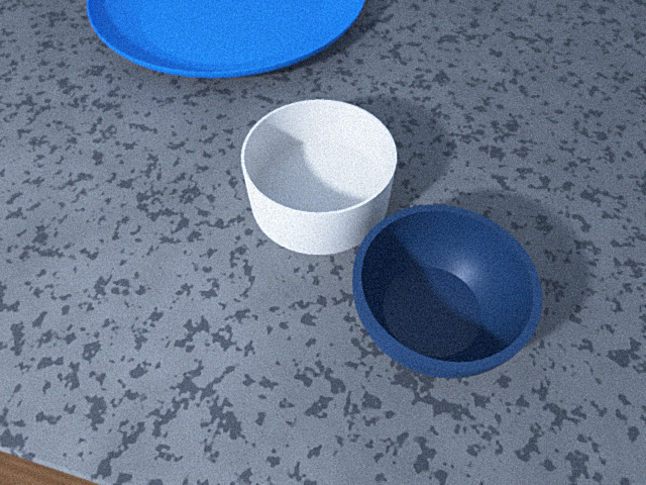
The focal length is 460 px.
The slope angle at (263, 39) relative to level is 0 degrees.
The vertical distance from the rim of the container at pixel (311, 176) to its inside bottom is 4cm.
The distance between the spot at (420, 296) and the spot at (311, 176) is 11cm.
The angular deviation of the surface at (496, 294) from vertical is 35 degrees.
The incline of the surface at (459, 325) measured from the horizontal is 0 degrees.
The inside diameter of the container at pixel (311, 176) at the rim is 9cm.
